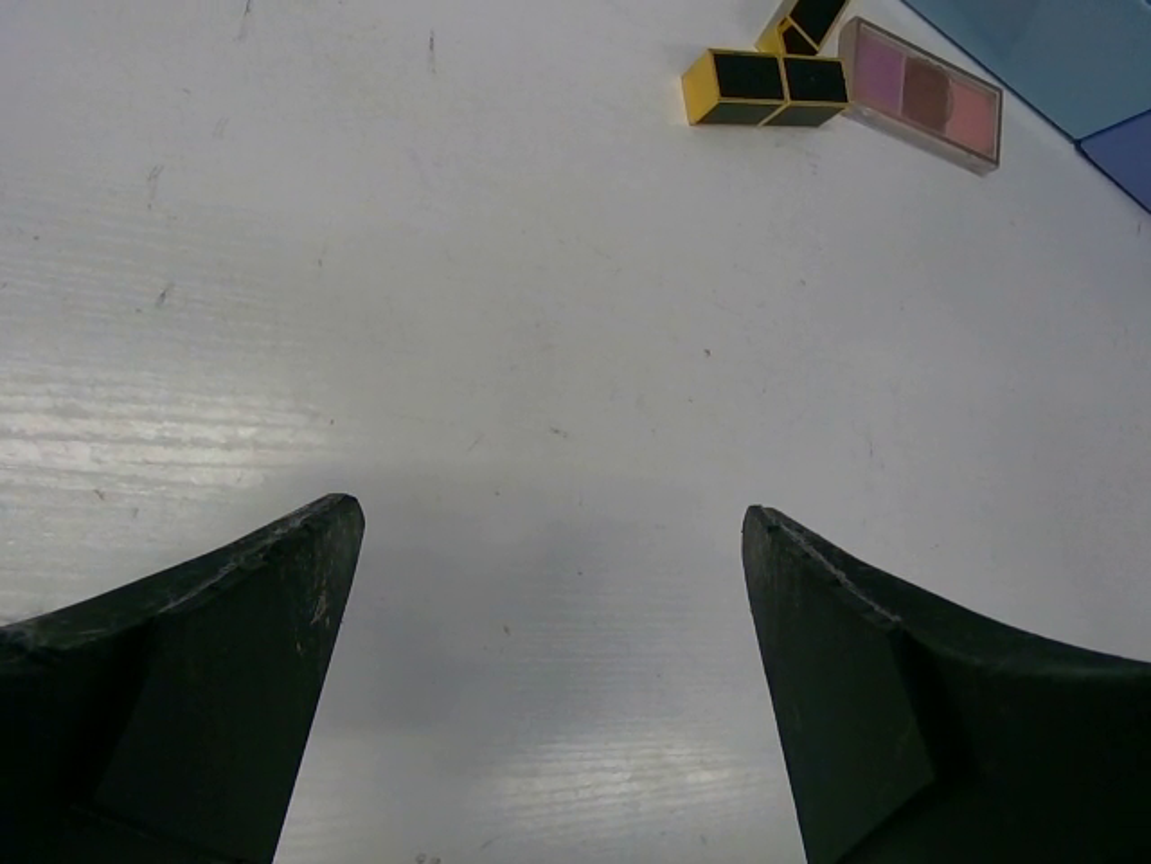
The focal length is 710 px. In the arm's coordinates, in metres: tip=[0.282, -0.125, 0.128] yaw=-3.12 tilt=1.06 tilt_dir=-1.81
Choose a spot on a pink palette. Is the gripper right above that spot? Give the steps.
Pink palette: pixel (909, 94)
Where the gripper would land: (427, 520)
Error right in the picture: about 0.232 m
Error up in the picture: about 0.215 m
Picture right, in the arm's axes = (cos(yaw), sin(yaw)) = (cos(-3.12), sin(-3.12)) = (-1.000, -0.022)
Picture up, in the arm's axes = (-sin(yaw), cos(yaw)) = (0.022, -1.000)
Move = error right * picture right + error up * picture up = 0.232 * (-1.000, -0.022) + 0.215 * (0.022, -1.000) = (-0.227, -0.220) m
Target = tip + move = (0.282, -0.125) + (-0.227, -0.220) = (0.055, -0.345) m
Distance to move = sqrt((-0.227)^2 + (-0.220)^2) = 0.316 m
Lined up (within 0.02 m)? 0.316 >= 0.02, so no
